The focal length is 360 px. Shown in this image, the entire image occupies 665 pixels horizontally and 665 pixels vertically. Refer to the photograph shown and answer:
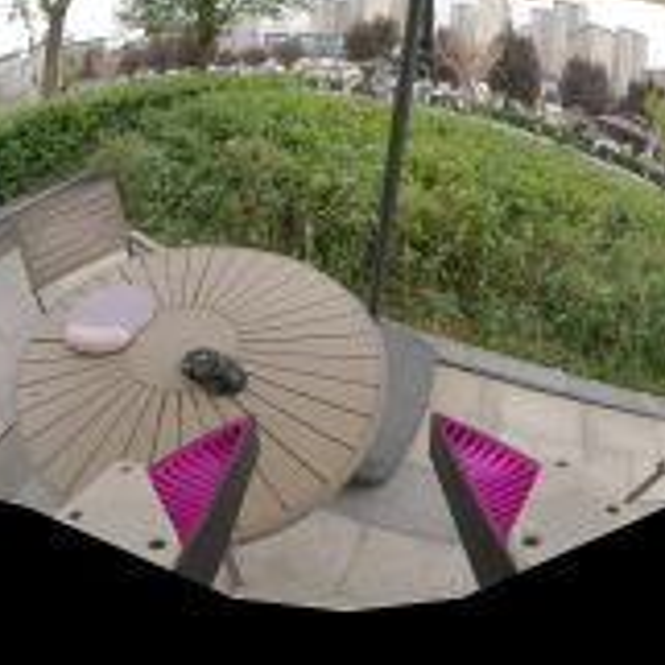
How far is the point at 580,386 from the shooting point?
170.6 cm

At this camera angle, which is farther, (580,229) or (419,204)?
(419,204)

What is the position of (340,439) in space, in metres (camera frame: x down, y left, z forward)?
(0.172, -0.012, 0.560)

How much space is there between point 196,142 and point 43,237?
1639mm

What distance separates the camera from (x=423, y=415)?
150.0 centimetres

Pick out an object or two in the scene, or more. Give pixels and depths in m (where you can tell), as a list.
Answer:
- green hedge [464, 196]
- slatted chair [59, 229]: 1.026 m
- round wooden slatted table [175, 410]: 0.569 m
- small dark mouse [216, 369]: 0.606 m
- parasol pole [390, 208]: 1.143 m

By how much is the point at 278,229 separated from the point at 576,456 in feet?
7.006

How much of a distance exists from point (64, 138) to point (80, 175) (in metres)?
0.489

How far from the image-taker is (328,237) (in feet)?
6.707

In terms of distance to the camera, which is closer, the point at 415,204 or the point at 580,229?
the point at 580,229

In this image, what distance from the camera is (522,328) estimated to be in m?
1.784

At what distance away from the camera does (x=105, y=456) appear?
46.7 centimetres

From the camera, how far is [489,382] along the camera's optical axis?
176.8cm

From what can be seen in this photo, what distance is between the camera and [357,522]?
4.011 feet

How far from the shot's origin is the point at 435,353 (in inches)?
70.15

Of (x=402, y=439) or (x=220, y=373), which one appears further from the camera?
(x=402, y=439)

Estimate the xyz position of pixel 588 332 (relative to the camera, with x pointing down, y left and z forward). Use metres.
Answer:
(0.049, -1.394, 1.619)

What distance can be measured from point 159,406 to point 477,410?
1.472 m
